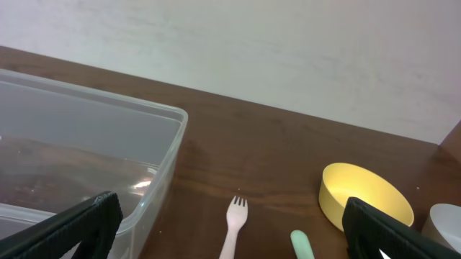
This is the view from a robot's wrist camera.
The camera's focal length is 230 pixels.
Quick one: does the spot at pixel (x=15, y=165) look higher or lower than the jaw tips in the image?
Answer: higher
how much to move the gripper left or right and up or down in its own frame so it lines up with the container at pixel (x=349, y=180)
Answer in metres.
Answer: right: 0.189 metres, down: 0.155 metres
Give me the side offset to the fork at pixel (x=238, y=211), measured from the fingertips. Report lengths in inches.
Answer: right: 0.4 inches
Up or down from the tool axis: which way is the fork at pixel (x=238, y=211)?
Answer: down
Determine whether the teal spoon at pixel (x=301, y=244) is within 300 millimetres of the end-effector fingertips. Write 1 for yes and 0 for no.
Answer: 1
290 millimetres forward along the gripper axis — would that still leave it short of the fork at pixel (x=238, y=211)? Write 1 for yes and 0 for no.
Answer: 0
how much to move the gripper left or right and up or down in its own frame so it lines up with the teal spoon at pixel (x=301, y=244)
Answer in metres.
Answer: right: 0.085 metres, down: 0.167 metres
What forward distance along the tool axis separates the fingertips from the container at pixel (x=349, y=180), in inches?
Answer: 9.0 inches
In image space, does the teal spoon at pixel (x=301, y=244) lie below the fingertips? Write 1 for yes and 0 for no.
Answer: 1
